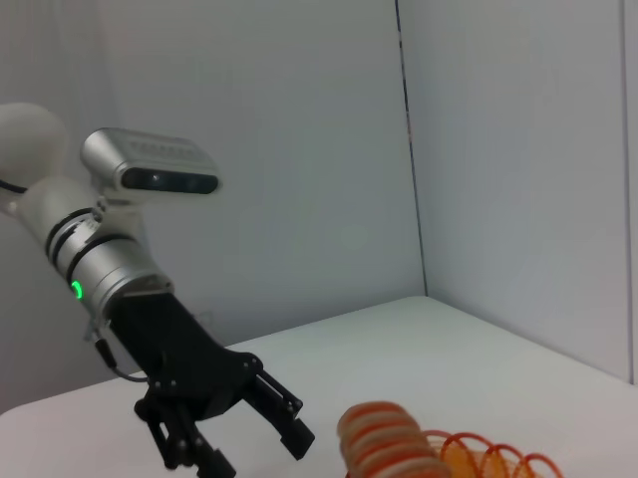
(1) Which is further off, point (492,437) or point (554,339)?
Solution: point (554,339)
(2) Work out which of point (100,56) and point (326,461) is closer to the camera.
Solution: point (326,461)
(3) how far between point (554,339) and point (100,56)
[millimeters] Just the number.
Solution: 620
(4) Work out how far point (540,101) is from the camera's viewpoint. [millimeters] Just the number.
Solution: 605
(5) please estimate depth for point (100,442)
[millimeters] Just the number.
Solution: 612
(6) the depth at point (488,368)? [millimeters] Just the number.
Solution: 643
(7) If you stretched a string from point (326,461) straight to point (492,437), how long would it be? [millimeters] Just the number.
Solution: 143
